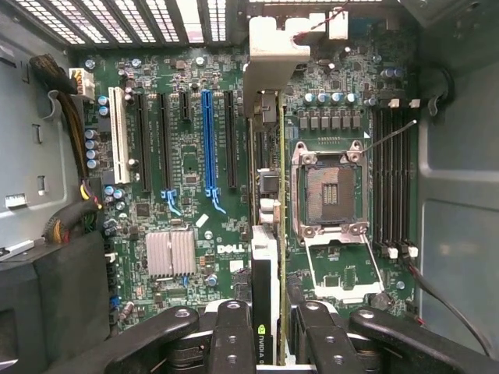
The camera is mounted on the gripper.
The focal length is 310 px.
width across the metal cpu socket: 0.050 metres
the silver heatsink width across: 0.046 metres
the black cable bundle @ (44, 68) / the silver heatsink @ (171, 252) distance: 0.182 metres
